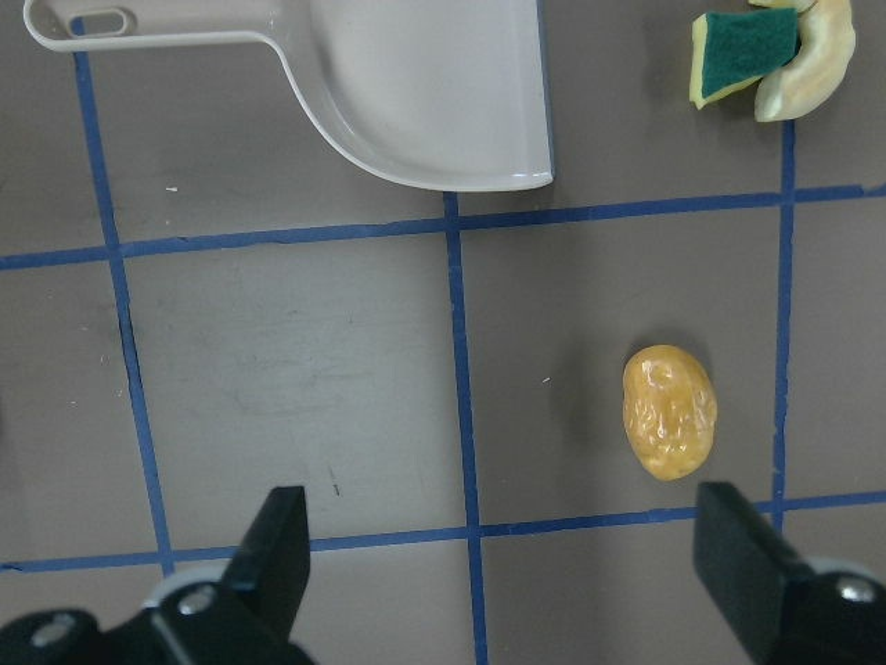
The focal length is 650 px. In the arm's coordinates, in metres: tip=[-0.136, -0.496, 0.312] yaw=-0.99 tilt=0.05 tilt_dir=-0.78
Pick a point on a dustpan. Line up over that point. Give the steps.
Dustpan: pixel (416, 83)
Going straight down, the gripper lands at: (458, 299)
Gap right in the image ≈ -0.026 m
Gap up in the image ≈ 0.148 m
Image right, in the arm's axes = (cos(yaw), sin(yaw)) = (cos(-0.99), sin(-0.99)) = (0.549, -0.836)
Image up, in the arm's axes = (-sin(yaw), cos(yaw)) = (0.836, 0.549)
Move = gap right × image right + gap up × image up = -0.026 × (0.549, -0.836) + 0.148 × (0.836, 0.549) = (0.109, 0.103) m
Goal = tip + move = (-0.136, -0.496) + (0.109, 0.103) = (-0.027, -0.393) m
Distance to move = √(0.109² + 0.103²) = 0.150 m
Already lined up (within 0.02 m)? 0.150 ≥ 0.02, so no
